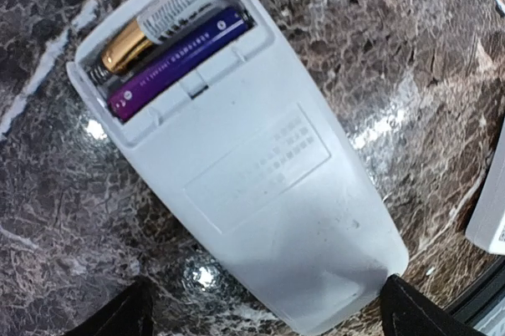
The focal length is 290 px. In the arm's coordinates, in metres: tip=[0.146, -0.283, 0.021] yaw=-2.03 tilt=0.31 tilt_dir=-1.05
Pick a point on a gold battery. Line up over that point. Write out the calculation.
Gold battery: at (159, 24)
Where the gripper would land: (267, 297)
Gap right in the picture: about -0.028 m
Gap up in the picture: about 0.088 m
Picture right, in the arm's axes = (cos(yaw), sin(yaw)) = (cos(-2.03), sin(-2.03)) = (-0.443, -0.896)
Picture up, in the arm's axes = (-sin(yaw), cos(yaw)) = (0.896, -0.443)
Move = gap right * picture right + gap up * picture up = -0.028 * (-0.443, -0.896) + 0.088 * (0.896, -0.443) = (0.091, -0.014) m
Goal = tip + move = (0.146, -0.283) + (0.091, -0.014) = (0.237, -0.297) m
Length of the move = sqrt(0.091^2 + (-0.014)^2) = 0.092 m
Lined up already (within 0.02 m)? 0.092 >= 0.02, so no
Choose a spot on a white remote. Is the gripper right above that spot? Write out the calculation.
White remote: at (251, 178)
Where the gripper would land: (267, 297)
Gap right in the picture: about -0.006 m
Gap up in the picture: about 0.047 m
Picture right, in the arm's axes = (cos(yaw), sin(yaw)) = (cos(-2.03), sin(-2.03)) = (-0.443, -0.896)
Picture up, in the arm's axes = (-sin(yaw), cos(yaw)) = (0.896, -0.443)
Move = gap right * picture right + gap up * picture up = -0.006 * (-0.443, -0.896) + 0.047 * (0.896, -0.443) = (0.045, -0.015) m
Goal = tip + move = (0.146, -0.283) + (0.045, -0.015) = (0.191, -0.298) m
Length of the move = sqrt(0.045^2 + (-0.015)^2) = 0.047 m
Lined up (within 0.02 m)? 0.047 >= 0.02, so no
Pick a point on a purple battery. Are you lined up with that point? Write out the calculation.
Purple battery: at (180, 57)
Where the gripper would land: (267, 297)
Gap right in the picture: about -0.022 m
Gap up in the picture: about 0.079 m
Picture right, in the arm's axes = (cos(yaw), sin(yaw)) = (cos(-2.03), sin(-2.03)) = (-0.443, -0.896)
Picture up, in the arm's axes = (-sin(yaw), cos(yaw)) = (0.896, -0.443)
Move = gap right * picture right + gap up * picture up = -0.022 * (-0.443, -0.896) + 0.079 * (0.896, -0.443) = (0.081, -0.015) m
Goal = tip + move = (0.146, -0.283) + (0.081, -0.015) = (0.227, -0.298) m
Length of the move = sqrt(0.081^2 + (-0.015)^2) = 0.082 m
Lined up (within 0.02 m)? 0.082 >= 0.02, so no
